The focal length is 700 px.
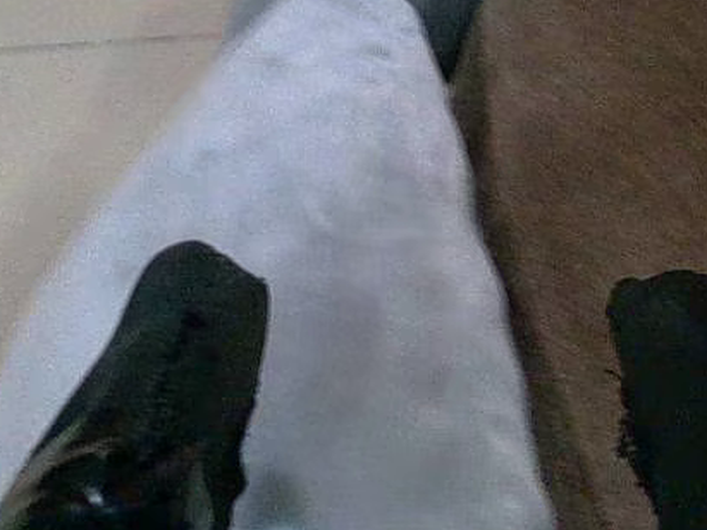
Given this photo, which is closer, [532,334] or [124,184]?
[532,334]

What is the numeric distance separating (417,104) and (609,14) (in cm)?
7.1

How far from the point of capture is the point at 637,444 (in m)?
0.084

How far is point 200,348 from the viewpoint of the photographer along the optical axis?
0.075 m

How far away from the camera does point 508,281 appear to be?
0.207m

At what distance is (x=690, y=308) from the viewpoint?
81mm

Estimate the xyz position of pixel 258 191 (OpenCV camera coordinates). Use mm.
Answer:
(-28, -22, 208)

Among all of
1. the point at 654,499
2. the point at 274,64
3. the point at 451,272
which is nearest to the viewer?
the point at 654,499

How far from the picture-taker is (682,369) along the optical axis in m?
0.076

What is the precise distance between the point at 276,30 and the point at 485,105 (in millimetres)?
81

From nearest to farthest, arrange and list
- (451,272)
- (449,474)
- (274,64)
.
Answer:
(449,474), (451,272), (274,64)

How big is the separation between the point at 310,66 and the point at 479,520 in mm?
156

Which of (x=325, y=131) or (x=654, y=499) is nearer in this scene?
(x=654, y=499)

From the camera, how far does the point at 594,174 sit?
0.646 ft

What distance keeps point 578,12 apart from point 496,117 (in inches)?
1.78

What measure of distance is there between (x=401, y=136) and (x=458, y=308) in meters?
0.062

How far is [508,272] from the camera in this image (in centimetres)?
20.8

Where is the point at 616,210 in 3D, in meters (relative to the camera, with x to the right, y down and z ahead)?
(0.072, -0.015, 0.188)

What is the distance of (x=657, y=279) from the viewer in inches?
3.76

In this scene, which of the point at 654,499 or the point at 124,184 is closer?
the point at 654,499

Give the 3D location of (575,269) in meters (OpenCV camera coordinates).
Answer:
(0.061, 0.001, 0.191)

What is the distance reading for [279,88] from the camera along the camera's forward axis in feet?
0.757

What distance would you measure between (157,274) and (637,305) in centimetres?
6.2
